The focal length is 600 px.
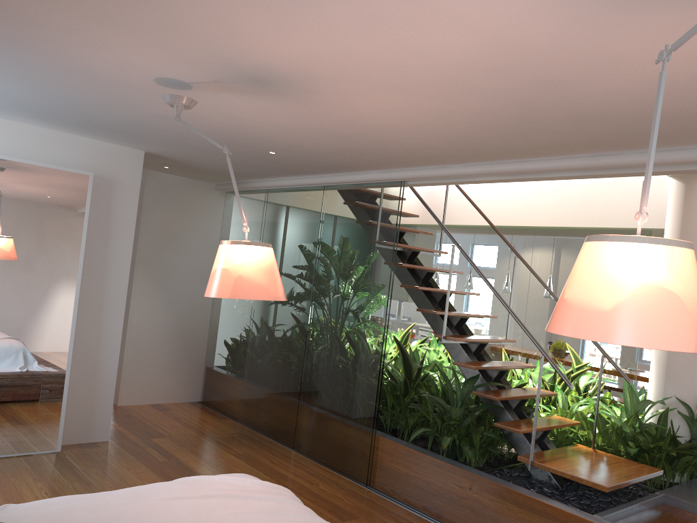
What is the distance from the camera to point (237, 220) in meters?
6.31

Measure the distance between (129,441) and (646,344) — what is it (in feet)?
14.9

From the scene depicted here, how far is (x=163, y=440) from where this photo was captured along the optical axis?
197 inches

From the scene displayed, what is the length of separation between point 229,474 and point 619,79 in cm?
234

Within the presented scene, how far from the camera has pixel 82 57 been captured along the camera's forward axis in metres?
2.62

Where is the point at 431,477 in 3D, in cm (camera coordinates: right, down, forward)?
(56, 146, 409)

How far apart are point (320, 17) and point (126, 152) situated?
3328 mm

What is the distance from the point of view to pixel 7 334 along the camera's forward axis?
4.21 m

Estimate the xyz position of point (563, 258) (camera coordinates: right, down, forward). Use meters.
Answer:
(2.18, -0.03, 6.14)

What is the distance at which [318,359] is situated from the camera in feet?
16.5

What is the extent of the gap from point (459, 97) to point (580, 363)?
3623 mm

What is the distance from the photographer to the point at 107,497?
2380 mm

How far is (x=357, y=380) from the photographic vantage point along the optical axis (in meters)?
4.63

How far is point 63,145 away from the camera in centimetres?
449

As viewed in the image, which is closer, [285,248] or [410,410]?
[410,410]

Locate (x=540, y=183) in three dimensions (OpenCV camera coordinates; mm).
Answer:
(1992, -807, 6254)

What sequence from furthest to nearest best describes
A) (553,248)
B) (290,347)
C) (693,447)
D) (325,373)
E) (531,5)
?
(553,248) > (290,347) > (325,373) > (693,447) > (531,5)

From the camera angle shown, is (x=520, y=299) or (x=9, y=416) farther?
(x=520, y=299)

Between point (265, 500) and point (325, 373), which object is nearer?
point (265, 500)

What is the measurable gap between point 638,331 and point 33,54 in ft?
8.69

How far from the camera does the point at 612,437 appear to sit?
14.1ft

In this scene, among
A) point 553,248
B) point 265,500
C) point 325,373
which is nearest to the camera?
point 265,500

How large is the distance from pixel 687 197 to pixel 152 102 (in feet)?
12.2
